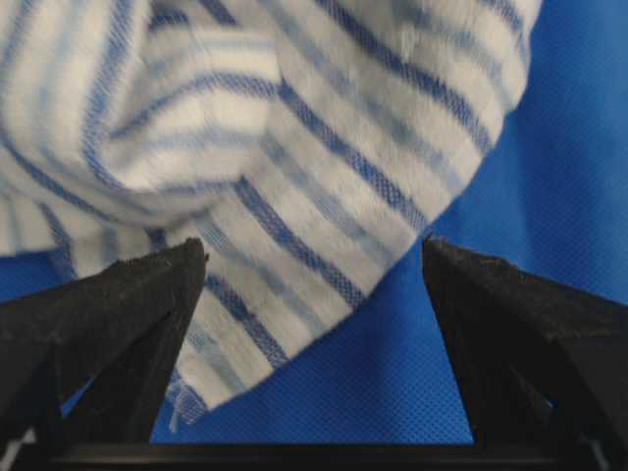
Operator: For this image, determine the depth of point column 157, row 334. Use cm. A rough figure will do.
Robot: 14cm.
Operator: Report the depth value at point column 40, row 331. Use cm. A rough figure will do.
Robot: 10cm.
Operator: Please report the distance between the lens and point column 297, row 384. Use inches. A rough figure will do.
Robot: 7in.
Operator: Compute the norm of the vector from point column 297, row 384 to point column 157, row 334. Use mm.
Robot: 51mm.
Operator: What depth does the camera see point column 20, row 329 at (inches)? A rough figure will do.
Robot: 4in.
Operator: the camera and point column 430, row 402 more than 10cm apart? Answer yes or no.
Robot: Yes.
